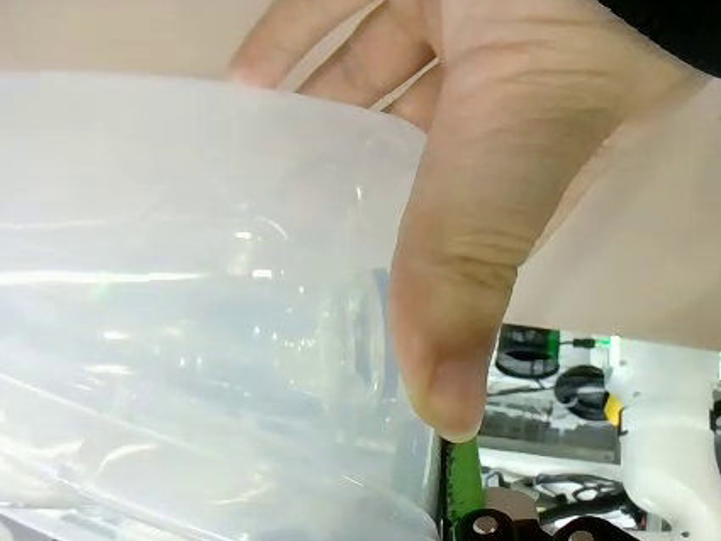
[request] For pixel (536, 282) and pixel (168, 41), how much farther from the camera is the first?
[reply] 14.0 cm.
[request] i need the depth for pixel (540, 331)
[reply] About 70.9 cm.
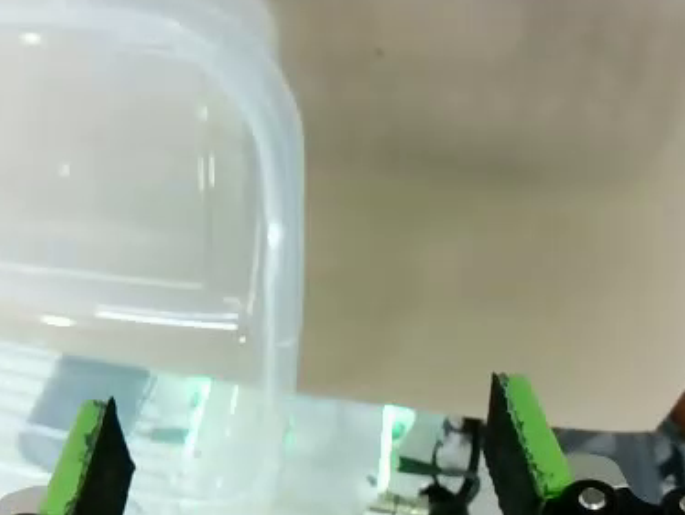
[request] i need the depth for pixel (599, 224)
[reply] About 25.4 cm.
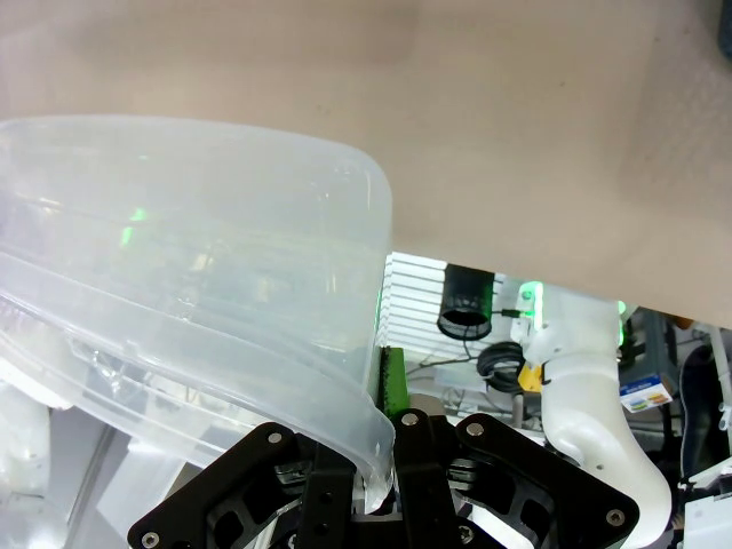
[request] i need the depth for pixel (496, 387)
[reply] About 84.8 cm.
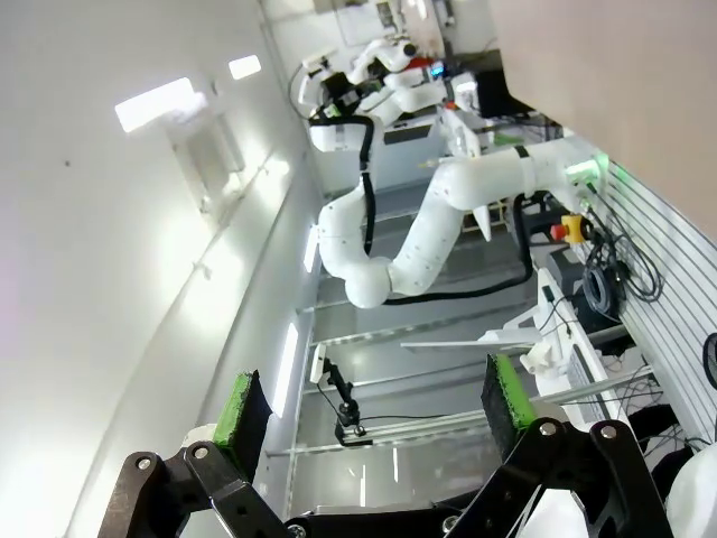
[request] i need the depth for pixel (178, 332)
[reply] About 283.6 cm.
